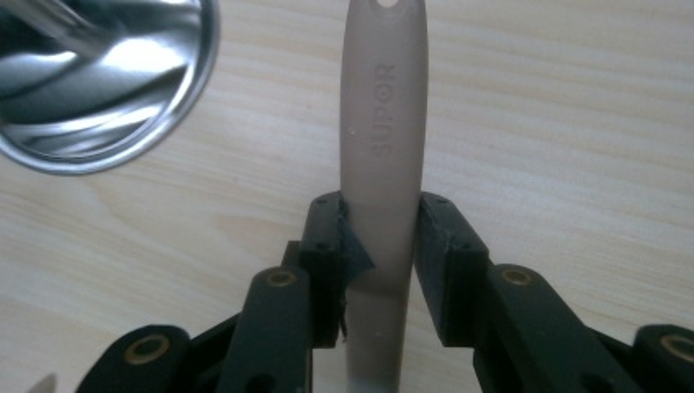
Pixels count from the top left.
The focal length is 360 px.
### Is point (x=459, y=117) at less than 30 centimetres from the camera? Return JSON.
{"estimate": true}

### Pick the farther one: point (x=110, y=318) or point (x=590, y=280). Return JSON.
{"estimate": "point (x=110, y=318)"}

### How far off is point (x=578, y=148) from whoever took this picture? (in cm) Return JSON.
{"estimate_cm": 16.0}

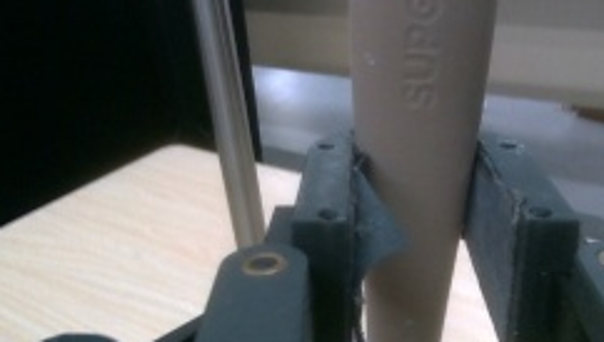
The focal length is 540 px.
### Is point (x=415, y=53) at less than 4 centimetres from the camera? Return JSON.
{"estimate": false}

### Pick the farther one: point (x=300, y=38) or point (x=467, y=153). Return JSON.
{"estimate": "point (x=300, y=38)"}

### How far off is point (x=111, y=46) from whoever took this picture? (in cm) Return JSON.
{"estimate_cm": 153.2}

